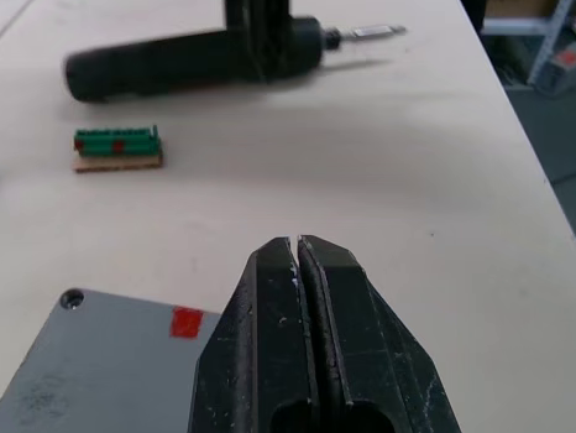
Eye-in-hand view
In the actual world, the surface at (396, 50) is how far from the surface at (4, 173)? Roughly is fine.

Roughly 11 inches

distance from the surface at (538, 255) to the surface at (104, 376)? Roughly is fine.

Roughly 8 inches

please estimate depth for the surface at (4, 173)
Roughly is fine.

Roughly 10 inches

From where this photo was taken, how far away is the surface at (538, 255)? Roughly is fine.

Roughly 9 inches

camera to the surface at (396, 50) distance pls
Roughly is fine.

Roughly 15 inches

